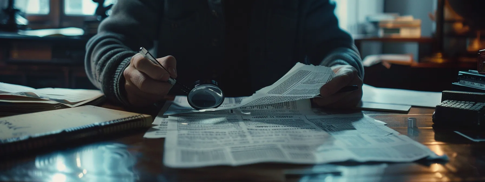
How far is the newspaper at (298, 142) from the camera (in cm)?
43.1
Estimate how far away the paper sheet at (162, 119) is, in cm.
68.3
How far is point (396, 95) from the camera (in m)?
0.92
